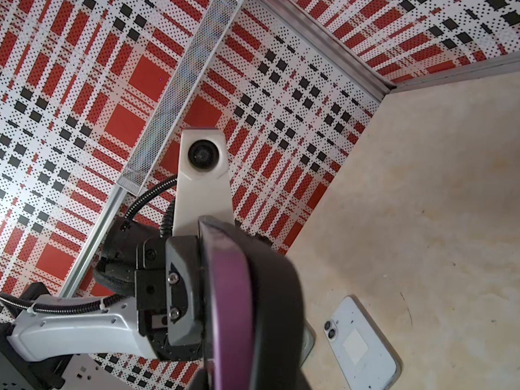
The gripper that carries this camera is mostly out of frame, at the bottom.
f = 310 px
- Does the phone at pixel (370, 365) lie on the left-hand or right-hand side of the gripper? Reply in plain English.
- In the photo, the phone at pixel (370, 365) is found to the right of the gripper.
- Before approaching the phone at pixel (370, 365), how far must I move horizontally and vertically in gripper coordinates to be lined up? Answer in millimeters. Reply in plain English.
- To line the gripper up with the phone at pixel (370, 365) in its own frame, it should move 163 mm to the right and 248 mm down.
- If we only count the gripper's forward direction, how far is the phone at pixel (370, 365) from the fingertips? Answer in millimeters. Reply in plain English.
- The remaining forward travel before the fingers are even with the phone at pixel (370, 365) is 202 mm.
